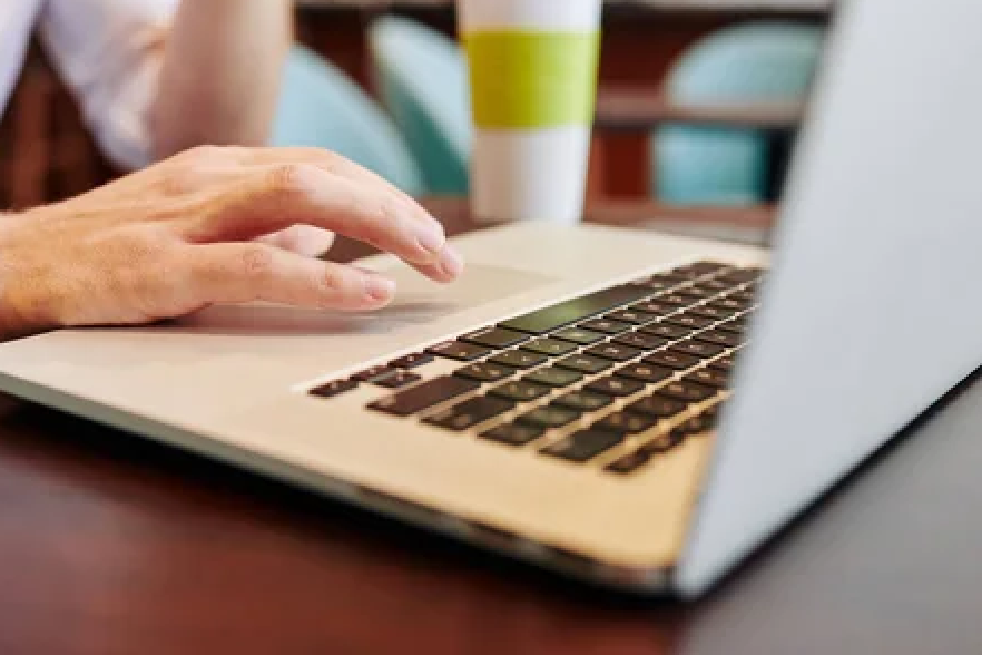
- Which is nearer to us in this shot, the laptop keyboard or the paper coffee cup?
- the laptop keyboard
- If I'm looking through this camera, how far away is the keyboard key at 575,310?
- 791 mm
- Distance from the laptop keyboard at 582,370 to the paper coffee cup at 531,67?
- 432 mm
